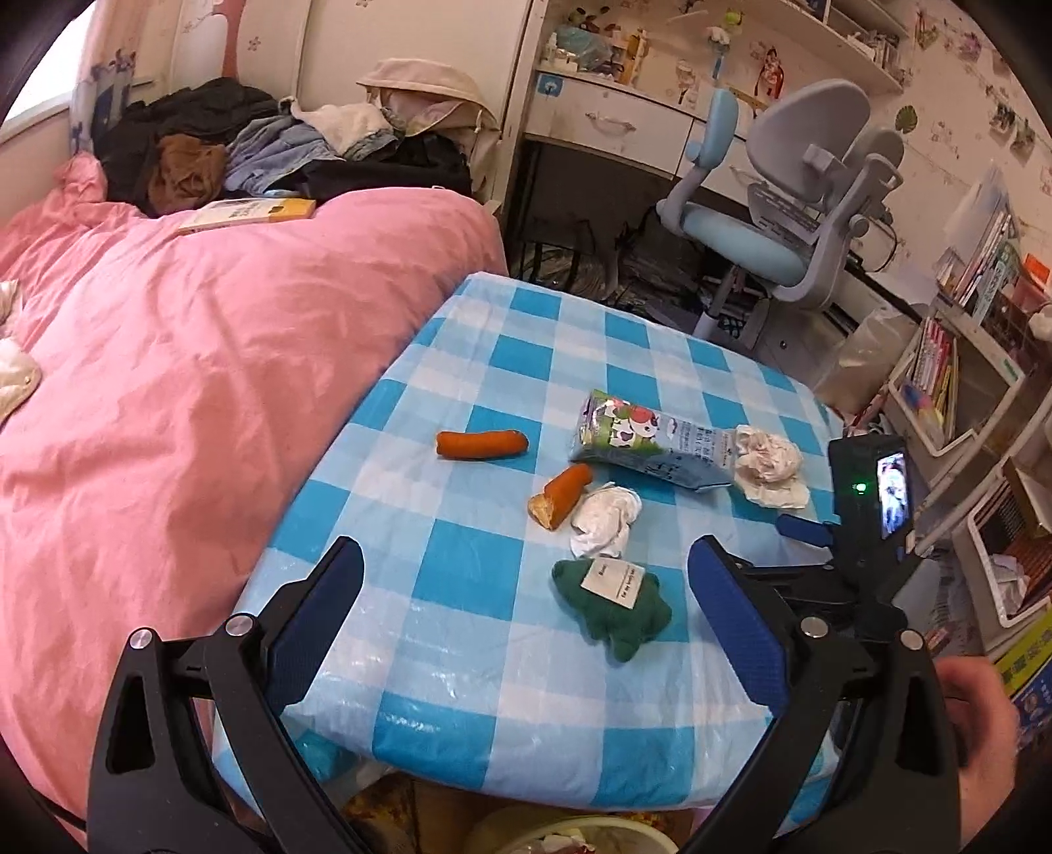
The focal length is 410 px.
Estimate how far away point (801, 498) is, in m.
0.294
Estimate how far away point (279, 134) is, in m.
0.576
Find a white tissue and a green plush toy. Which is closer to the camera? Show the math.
White tissue: at (604, 514), depth ≈ 25.3 cm
Green plush toy: at (615, 624), depth ≈ 19.5 cm
Depths: 19.5 < 25.3
Answer: green plush toy
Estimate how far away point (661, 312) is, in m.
1.118
